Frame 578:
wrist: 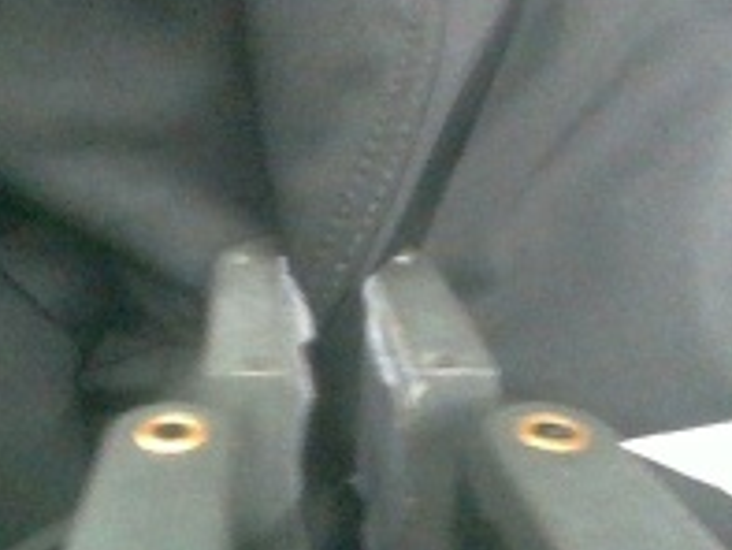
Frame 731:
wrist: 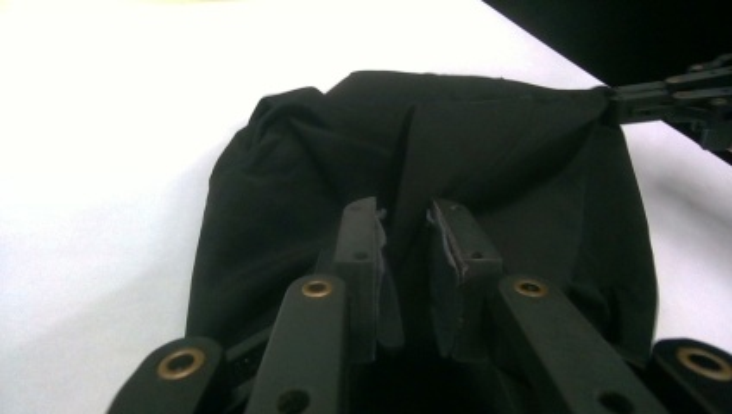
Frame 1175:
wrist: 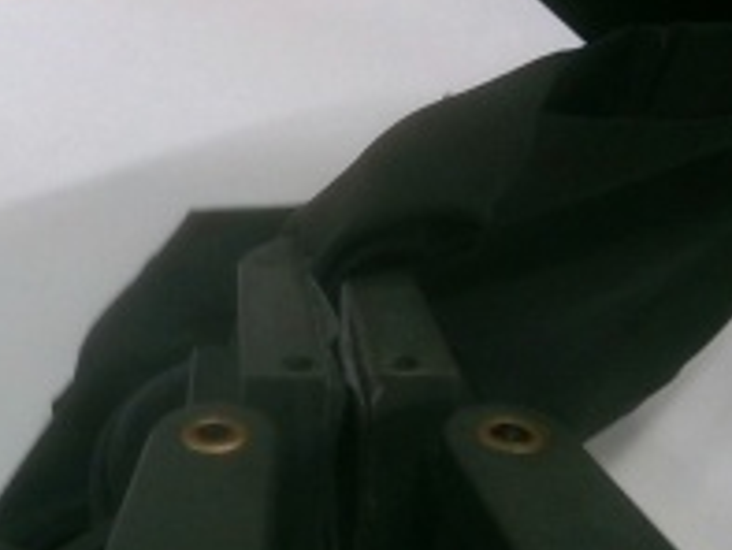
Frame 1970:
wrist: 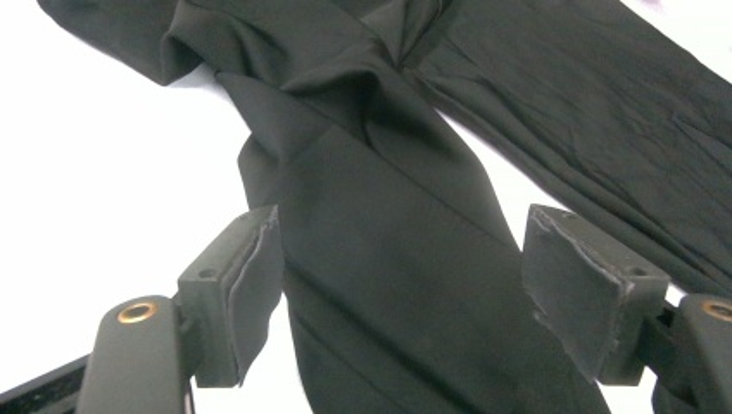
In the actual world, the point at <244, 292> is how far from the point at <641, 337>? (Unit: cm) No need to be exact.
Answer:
The point at <244, 292> and the point at <641, 337> sit about 7 cm from each other.
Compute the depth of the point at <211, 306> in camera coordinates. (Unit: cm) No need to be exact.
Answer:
From the lens, the point at <211, 306> is about 6 cm away.
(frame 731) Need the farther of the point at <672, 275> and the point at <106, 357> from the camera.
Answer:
Between the point at <106, 357> and the point at <672, 275>, the one that lies farther from the camera is the point at <672, 275>.
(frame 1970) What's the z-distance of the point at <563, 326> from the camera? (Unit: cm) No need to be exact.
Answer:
Along the camera's viewing axis, the point at <563, 326> is 8 cm out.
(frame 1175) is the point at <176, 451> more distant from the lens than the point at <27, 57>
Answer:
no
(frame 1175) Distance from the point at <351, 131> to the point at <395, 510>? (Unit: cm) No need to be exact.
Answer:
A string stretched from the point at <395, 510> to the point at <351, 131> would measure 34 cm.
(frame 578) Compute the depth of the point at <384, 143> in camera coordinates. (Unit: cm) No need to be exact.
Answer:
Relative to the camera, the point at <384, 143> sits at a depth of 10 cm.
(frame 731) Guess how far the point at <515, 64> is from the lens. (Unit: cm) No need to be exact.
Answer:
From where the picture was taken, the point at <515, 64> is about 42 cm away.
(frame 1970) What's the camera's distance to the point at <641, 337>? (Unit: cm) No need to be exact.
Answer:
Looking through the camera, the point at <641, 337> is about 7 cm away.
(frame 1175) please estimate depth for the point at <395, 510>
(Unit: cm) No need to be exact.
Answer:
The point at <395, 510> has a depth from the camera of 8 cm.
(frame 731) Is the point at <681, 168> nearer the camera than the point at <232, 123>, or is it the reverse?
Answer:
Looking at the point at <681, 168> and the point at <232, 123>, the camera sits closer to the point at <232, 123>.
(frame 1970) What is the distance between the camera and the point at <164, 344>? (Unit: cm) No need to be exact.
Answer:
The camera is separated from the point at <164, 344> by 6 cm.
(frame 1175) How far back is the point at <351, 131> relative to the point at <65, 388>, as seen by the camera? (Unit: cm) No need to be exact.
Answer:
Along the optical axis, the point at <351, 131> lies beyond the point at <65, 388> by 17 cm.
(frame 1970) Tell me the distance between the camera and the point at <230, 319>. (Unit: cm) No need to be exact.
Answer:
From the lens, the point at <230, 319> is about 7 cm away.
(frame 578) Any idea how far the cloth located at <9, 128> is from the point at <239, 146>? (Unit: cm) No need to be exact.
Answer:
The real-world distance between the cloth located at <9, 128> and the point at <239, 146> is approximately 3 cm.
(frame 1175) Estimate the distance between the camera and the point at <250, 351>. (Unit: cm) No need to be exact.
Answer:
Looking through the camera, the point at <250, 351> is about 8 cm away.
